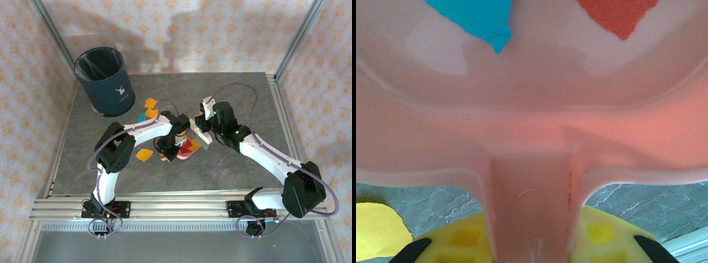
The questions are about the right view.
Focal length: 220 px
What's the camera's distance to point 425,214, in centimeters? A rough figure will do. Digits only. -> 13
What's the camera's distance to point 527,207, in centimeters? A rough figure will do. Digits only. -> 6
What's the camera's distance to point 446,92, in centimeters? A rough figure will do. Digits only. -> 8
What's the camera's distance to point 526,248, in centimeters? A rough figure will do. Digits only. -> 6
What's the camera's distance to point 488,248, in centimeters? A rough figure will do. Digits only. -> 6
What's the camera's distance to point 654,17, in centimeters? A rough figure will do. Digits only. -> 7
